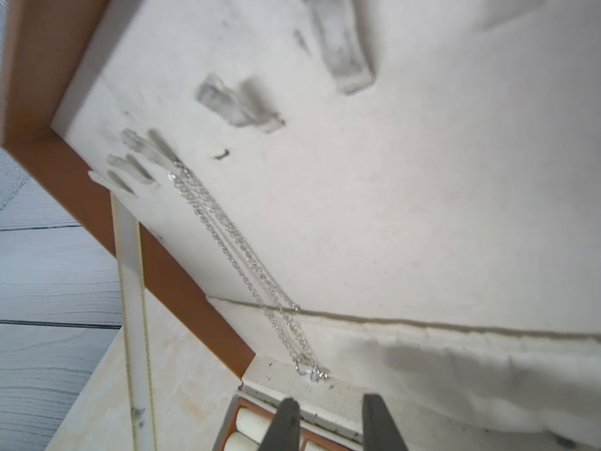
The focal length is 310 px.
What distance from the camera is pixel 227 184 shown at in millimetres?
98

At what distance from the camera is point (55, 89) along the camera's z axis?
11.3 cm

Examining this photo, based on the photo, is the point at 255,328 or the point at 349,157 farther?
the point at 255,328

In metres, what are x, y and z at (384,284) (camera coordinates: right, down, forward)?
(0.025, 0.016, 0.087)

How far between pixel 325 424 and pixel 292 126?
4.83 inches

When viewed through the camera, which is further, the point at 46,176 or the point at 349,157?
the point at 46,176

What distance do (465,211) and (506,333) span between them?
0.115ft

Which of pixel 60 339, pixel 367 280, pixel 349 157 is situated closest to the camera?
pixel 349 157

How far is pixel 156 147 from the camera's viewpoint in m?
0.107

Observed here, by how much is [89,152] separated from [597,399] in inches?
7.40

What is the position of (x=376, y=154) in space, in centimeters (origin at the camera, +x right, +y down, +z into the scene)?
(1.6, -1.4, 6.3)

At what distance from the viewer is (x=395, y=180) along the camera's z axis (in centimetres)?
6.4

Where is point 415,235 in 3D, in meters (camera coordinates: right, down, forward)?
(0.028, 0.002, 0.070)

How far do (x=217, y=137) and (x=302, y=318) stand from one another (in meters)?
0.076

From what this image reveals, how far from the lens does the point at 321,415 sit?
0.138m

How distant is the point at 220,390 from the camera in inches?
11.74

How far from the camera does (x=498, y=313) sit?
0.070m

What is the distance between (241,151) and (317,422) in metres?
0.117

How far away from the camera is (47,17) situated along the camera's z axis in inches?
3.11

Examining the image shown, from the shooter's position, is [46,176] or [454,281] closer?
[454,281]

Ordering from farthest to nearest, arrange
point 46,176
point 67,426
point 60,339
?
point 60,339, point 67,426, point 46,176

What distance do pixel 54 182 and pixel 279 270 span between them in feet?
0.355

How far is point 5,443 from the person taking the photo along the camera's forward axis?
19.48 inches
